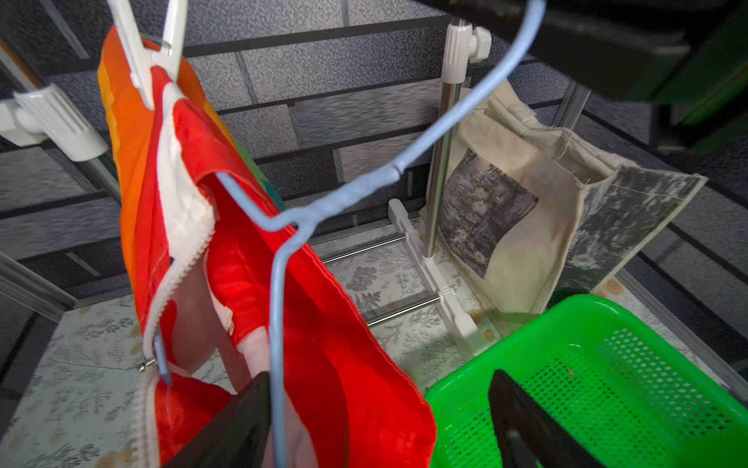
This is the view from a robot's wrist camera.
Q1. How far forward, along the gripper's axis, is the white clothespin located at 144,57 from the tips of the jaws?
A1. Approximately 8.0cm

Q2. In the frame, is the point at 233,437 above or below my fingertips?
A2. Below

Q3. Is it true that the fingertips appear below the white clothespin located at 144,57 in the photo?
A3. Yes

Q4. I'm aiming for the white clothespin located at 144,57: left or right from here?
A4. Left

